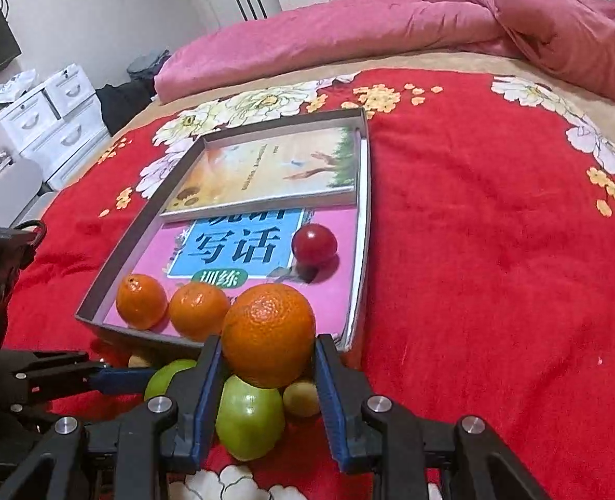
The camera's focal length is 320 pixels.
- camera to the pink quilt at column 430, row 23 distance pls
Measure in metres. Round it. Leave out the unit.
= 0.53
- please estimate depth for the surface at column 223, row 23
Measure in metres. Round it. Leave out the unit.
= 2.69
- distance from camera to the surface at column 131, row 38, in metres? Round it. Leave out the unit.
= 1.80
